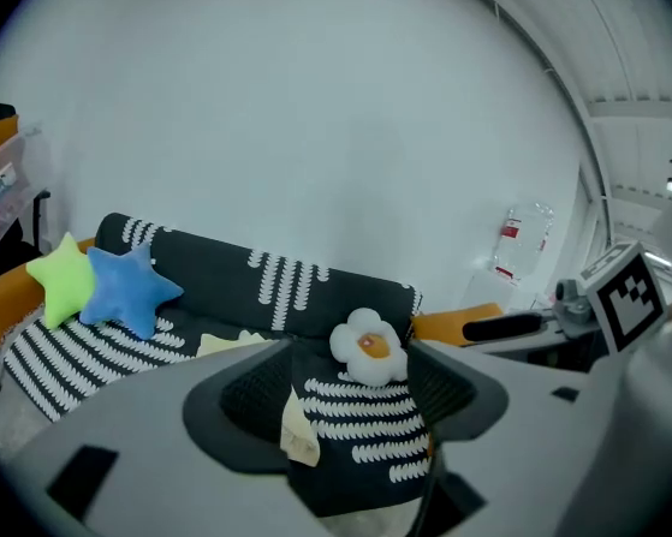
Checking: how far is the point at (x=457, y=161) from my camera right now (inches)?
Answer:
It's 25.2 in away.
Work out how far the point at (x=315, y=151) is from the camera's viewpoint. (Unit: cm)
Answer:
I'd say 58.2 cm.
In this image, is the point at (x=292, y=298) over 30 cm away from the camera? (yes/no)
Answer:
yes
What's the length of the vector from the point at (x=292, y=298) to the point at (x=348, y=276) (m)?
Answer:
I'd say 0.231 m.
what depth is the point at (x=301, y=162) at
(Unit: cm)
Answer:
Somewhere near 59.0 cm.
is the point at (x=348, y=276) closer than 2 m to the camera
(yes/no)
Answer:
yes
